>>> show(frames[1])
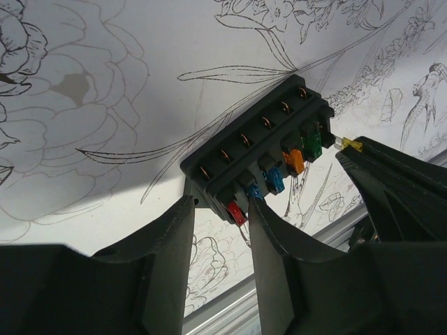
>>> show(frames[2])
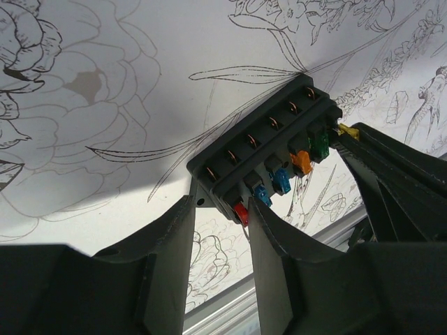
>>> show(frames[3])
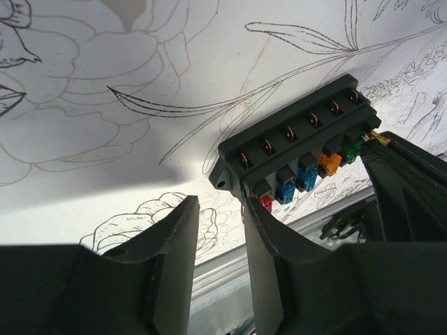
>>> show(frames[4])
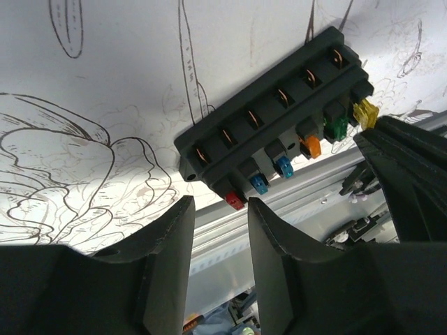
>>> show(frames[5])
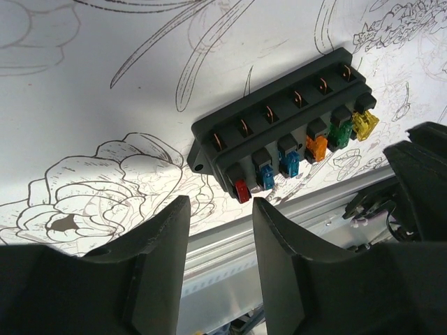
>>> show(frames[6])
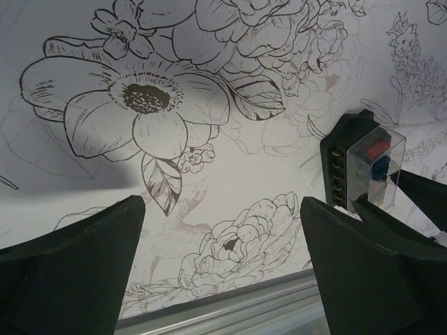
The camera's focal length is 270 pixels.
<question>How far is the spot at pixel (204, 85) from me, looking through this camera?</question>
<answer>Depth: 146 mm.</answer>
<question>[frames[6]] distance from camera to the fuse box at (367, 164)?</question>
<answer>About 205 mm.</answer>
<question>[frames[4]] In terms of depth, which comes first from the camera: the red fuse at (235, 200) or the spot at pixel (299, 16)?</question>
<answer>The spot at pixel (299, 16) is nearer.</answer>
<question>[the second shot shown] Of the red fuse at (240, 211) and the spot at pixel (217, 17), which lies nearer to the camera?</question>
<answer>The spot at pixel (217, 17), I think.</answer>
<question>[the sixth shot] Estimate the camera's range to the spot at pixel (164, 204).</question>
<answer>Roughly 178 mm from the viewpoint.</answer>
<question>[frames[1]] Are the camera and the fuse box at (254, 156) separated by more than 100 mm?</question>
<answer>yes</answer>
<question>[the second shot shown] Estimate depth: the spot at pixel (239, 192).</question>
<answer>Depth: 152 mm.</answer>
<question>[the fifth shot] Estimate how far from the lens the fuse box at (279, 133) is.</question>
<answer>The fuse box at (279, 133) sits about 135 mm away.</answer>
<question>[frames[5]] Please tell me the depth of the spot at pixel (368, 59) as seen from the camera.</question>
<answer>Approximately 165 mm.</answer>
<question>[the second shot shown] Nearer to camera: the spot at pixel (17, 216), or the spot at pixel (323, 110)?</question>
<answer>Going with the spot at pixel (17, 216).</answer>
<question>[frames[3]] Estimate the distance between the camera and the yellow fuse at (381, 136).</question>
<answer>It's about 161 mm away.</answer>
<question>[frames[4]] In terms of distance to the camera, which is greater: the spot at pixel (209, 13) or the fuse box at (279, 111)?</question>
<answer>The more distant is the fuse box at (279, 111).</answer>
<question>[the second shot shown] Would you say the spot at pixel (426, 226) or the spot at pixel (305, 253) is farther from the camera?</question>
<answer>It's the spot at pixel (426, 226).</answer>
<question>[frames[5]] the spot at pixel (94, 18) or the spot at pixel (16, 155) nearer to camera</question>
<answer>The spot at pixel (94, 18), I think.</answer>
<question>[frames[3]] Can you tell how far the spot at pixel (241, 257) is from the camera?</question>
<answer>Close to 321 mm.</answer>
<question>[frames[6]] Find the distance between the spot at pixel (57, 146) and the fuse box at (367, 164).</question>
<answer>It's about 202 mm.</answer>
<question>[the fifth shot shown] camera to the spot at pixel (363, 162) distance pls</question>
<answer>It's 301 mm away.</answer>
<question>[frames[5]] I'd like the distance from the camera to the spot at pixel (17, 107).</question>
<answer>Estimated at 94 mm.</answer>
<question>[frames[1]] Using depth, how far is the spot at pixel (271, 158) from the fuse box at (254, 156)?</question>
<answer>Best guess: 10 mm.</answer>
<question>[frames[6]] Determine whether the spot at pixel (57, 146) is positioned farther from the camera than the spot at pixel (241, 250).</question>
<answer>no</answer>
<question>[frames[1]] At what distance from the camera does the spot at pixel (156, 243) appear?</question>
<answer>Roughly 82 mm.</answer>
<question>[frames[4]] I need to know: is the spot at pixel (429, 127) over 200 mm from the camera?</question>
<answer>yes</answer>
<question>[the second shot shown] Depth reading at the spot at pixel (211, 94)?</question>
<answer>141 mm.</answer>
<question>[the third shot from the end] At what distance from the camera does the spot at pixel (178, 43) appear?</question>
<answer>It's 96 mm away.</answer>
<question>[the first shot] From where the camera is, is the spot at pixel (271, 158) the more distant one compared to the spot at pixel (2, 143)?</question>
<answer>yes</answer>
